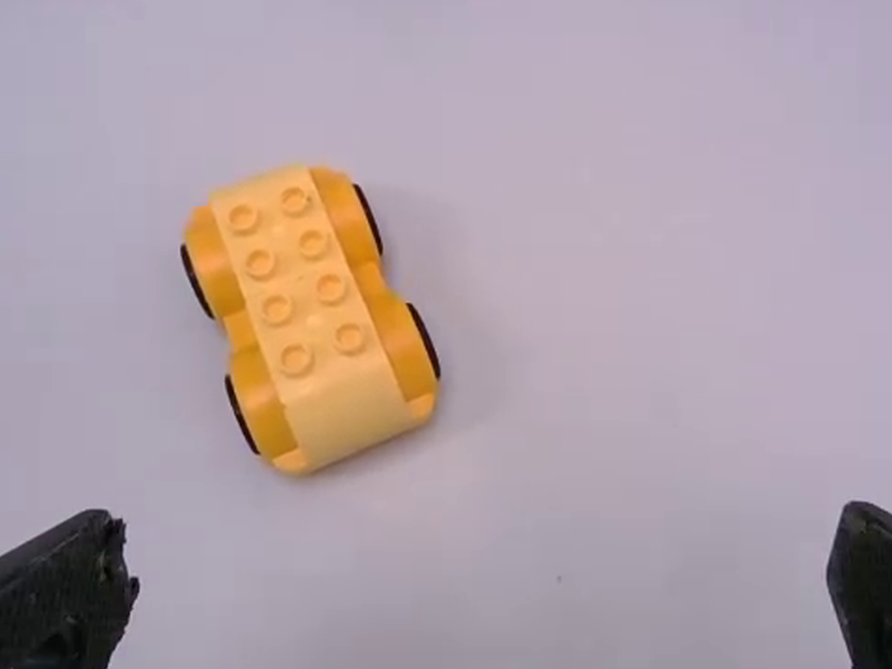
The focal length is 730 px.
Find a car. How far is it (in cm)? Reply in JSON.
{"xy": [309, 314], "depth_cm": 20.5}
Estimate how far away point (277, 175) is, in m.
0.224
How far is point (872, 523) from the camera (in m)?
0.085
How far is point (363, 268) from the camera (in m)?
0.230
